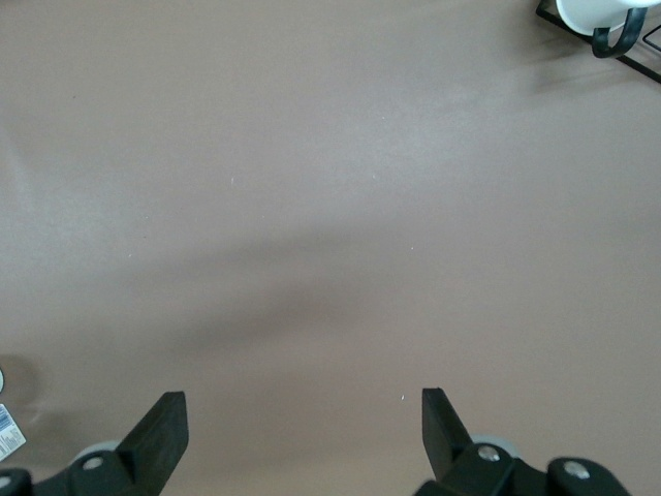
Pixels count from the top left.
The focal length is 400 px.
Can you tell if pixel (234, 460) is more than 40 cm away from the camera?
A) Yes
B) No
A)

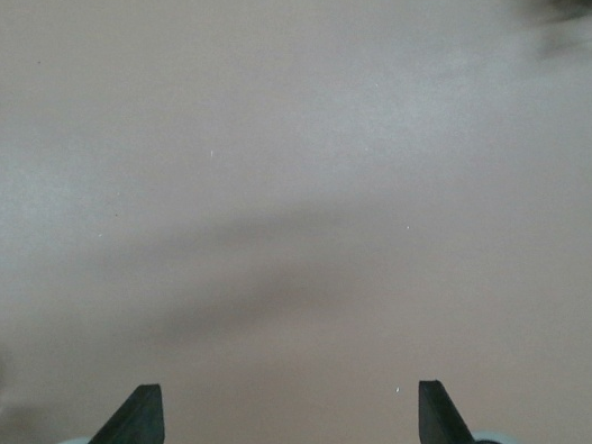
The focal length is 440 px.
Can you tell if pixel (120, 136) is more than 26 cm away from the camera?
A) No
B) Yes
B)

